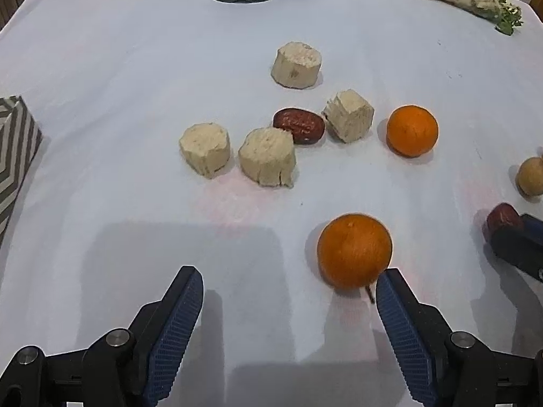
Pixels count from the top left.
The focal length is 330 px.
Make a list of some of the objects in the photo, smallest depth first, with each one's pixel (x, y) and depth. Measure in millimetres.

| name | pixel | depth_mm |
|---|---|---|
| orange fruit | [353, 249] | 127 |
| beige yam chunk | [266, 155] | 160 |
| beige yam chunk | [205, 147] | 161 |
| beige yam chunk | [348, 115] | 176 |
| orange fruit | [412, 131] | 179 |
| beige yam chunk | [296, 65] | 201 |

